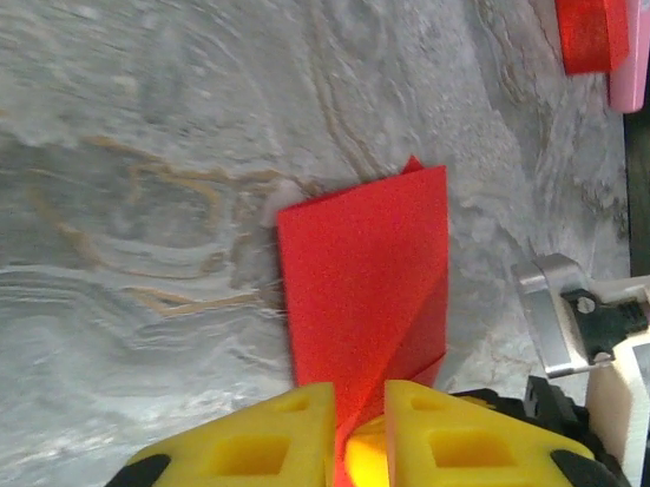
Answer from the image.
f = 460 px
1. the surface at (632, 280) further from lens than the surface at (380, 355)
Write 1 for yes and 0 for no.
0
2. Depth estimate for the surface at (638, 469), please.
Looks like 16.1 centimetres.
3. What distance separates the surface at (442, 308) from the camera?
The depth is 24.0 centimetres.
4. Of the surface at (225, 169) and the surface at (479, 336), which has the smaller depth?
That's the surface at (225, 169).
